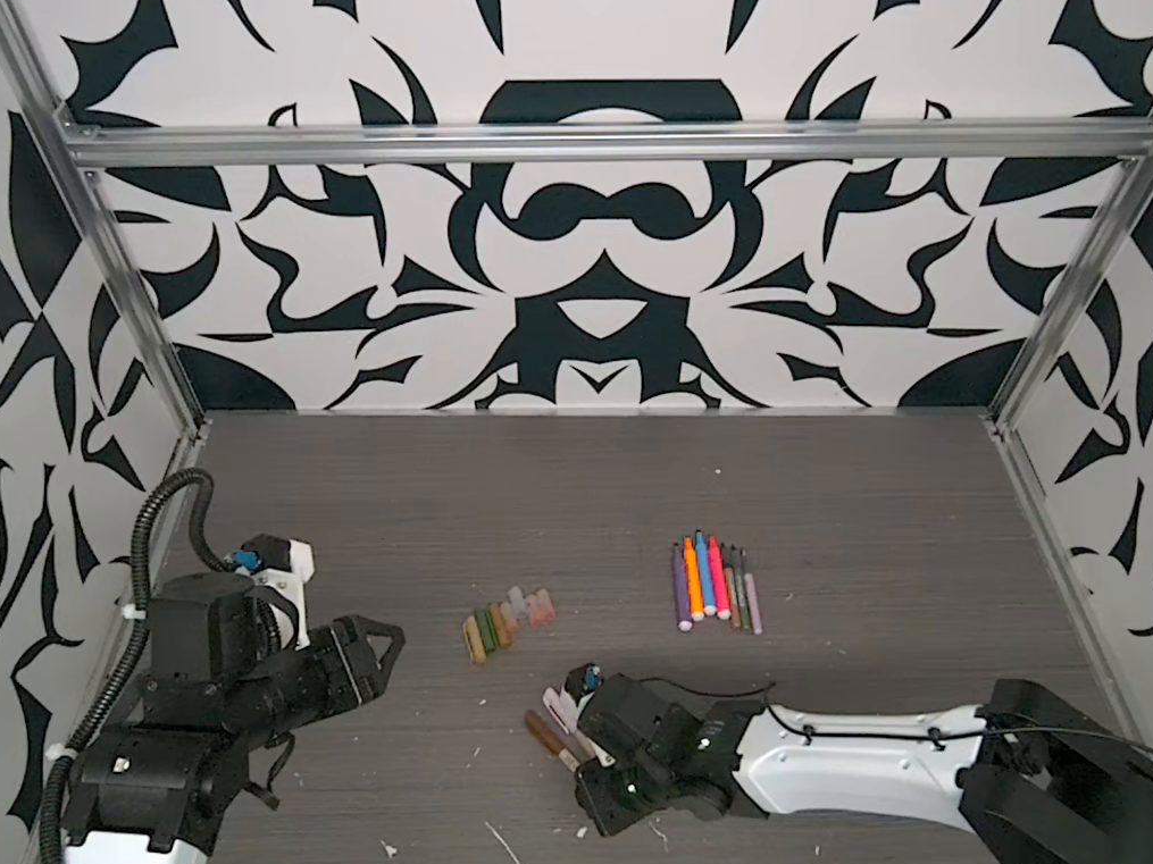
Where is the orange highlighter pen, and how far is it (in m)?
(693, 603), 1.021 m
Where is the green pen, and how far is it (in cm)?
(740, 561), 105.9 cm
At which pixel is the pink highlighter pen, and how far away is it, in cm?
(721, 609), 101.8 cm
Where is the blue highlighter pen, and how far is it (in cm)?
(709, 607), 101.9 cm
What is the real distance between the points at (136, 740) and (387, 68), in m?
0.714
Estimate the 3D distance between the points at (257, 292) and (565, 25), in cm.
51.1
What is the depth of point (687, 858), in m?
0.848
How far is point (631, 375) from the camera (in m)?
1.227
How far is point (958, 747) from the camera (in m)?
0.500
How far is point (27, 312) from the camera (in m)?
0.918
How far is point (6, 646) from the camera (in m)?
0.879
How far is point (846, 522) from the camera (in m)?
1.129
